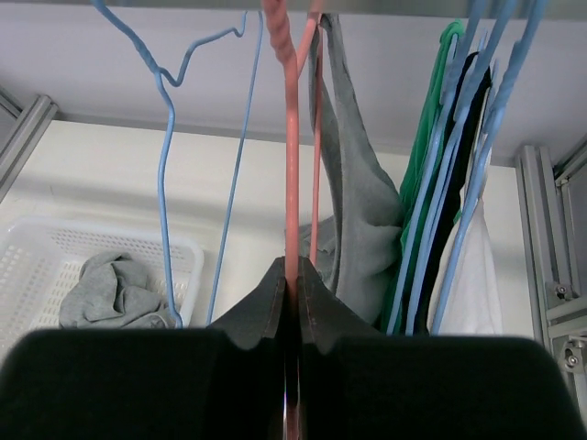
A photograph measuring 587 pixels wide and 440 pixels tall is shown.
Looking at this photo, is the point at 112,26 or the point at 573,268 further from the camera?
the point at 112,26

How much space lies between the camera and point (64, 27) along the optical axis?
621 mm

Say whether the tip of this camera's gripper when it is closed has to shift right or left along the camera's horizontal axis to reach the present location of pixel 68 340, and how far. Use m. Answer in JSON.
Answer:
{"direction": "left", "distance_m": 0.020}

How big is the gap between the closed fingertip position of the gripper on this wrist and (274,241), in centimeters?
48.1

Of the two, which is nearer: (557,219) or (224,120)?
(557,219)

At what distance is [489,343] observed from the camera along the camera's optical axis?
3.3cm

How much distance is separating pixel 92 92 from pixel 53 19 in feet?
0.536

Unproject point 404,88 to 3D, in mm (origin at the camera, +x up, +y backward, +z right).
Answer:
(225, -588, 182)

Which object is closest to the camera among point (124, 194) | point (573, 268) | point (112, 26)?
point (573, 268)

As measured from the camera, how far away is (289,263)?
0.122m

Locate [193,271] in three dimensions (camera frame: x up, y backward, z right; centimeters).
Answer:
(-6.7, -50.6, -14.2)

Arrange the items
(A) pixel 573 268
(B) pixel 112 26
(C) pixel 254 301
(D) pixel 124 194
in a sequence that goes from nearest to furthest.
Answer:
(C) pixel 254 301
(A) pixel 573 268
(B) pixel 112 26
(D) pixel 124 194

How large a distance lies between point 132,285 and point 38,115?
52.9 cm

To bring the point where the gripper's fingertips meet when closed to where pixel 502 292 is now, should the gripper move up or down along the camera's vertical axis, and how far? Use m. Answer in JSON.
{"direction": "down", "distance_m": 0.088}

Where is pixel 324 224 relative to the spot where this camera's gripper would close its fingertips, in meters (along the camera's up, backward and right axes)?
(0.019, -0.460, 0.052)

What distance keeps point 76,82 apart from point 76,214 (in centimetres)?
28.2

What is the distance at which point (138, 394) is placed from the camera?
0.100ft

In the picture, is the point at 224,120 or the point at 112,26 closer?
the point at 112,26

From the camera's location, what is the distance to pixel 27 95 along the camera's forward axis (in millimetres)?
815

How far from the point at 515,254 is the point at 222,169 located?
543mm

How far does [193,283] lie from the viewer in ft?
1.635

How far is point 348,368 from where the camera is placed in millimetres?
33

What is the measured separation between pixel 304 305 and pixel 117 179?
73.8 cm

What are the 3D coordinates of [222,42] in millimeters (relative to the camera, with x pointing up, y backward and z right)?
(298, -581, -118)

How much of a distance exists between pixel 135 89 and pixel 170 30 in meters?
0.191

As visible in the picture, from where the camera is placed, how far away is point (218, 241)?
640 millimetres

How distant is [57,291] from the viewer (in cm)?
62.0
